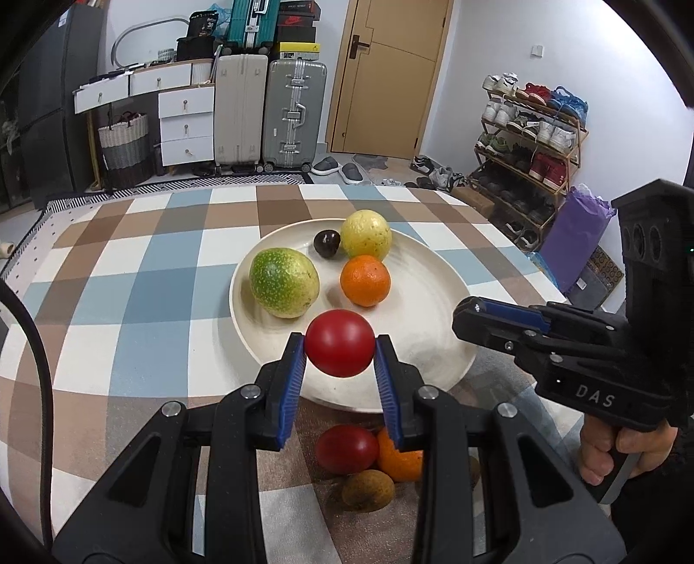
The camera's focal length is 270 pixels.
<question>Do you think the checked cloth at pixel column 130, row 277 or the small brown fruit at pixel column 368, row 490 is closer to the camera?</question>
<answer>small brown fruit</answer>
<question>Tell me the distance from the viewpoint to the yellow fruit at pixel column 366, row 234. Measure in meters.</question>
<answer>0.268</answer>
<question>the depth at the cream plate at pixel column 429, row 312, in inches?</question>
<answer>10.2</answer>
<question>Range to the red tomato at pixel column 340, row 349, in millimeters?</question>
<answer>113</answer>
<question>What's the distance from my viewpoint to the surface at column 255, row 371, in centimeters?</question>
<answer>18.8</answer>
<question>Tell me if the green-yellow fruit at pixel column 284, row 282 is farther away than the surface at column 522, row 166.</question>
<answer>No</answer>
